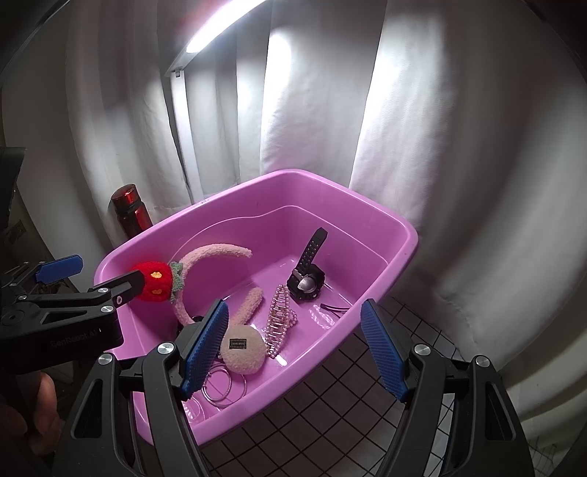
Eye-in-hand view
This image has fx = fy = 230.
In this picture, how far from the camera is pixel [142, 249] in cm?
Answer: 24.9 cm
What's the distance between pixel [411, 269] and pixel [373, 184] in cm?
Answer: 16.0 cm
the depth at pixel [373, 184] in cm?
Answer: 29.6 cm
